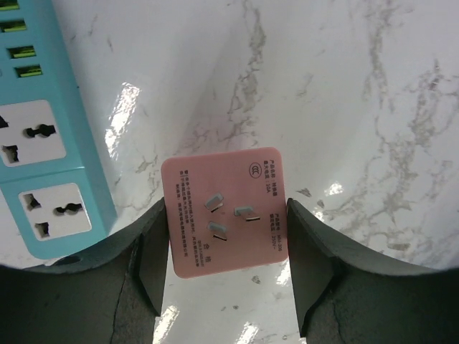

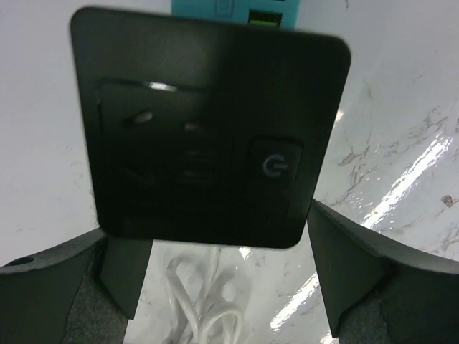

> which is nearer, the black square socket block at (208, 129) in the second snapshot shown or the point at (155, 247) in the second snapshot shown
black square socket block at (208, 129) in the second snapshot shown
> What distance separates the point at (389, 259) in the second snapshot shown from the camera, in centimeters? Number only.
7.5
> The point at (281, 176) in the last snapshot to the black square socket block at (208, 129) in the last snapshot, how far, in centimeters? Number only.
2.2
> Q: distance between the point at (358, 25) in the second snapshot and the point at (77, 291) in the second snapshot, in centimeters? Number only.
15.5
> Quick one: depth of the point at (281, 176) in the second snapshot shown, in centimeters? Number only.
7.2
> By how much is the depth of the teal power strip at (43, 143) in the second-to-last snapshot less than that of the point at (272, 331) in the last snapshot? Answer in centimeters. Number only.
9.4
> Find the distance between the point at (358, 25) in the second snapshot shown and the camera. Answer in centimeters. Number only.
13.2
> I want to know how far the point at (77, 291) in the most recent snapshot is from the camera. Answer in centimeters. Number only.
7.5
